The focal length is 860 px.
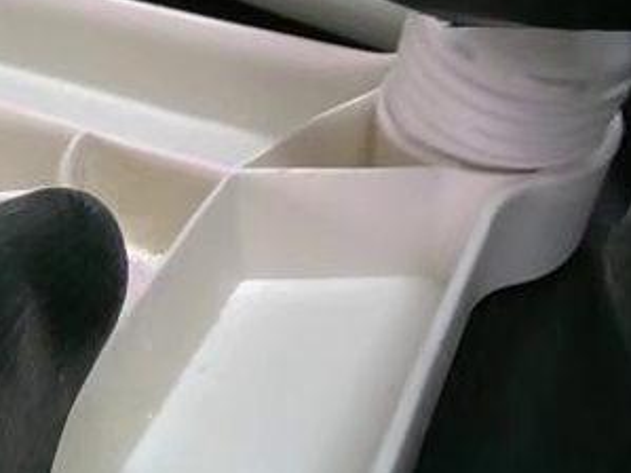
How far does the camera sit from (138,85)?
222mm

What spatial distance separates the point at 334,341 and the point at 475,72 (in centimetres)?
5.7

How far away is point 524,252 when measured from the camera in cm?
18.2

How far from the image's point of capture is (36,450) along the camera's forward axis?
7.7cm

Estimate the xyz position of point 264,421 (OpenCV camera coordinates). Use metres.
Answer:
(-0.009, 0.032, 0.155)

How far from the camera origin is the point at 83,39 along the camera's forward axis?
0.223 meters

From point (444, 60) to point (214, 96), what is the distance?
0.073 metres

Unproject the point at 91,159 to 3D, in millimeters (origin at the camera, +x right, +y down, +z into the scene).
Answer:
(-49, -17, 186)

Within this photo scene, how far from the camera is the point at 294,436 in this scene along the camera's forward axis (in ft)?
0.498

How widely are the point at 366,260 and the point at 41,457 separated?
0.339ft

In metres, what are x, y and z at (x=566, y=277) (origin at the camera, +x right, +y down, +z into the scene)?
(0.058, 0.009, 0.200)

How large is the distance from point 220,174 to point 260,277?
2.3cm

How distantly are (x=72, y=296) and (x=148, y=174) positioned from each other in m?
0.100

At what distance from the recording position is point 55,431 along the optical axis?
0.084m

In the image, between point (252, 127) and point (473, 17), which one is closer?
point (473, 17)

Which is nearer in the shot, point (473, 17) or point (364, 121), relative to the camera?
point (473, 17)

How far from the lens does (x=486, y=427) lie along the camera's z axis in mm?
174

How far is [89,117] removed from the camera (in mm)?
222

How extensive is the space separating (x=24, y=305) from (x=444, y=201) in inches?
4.18

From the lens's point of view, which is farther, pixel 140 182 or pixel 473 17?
pixel 140 182

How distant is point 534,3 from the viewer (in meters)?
0.116
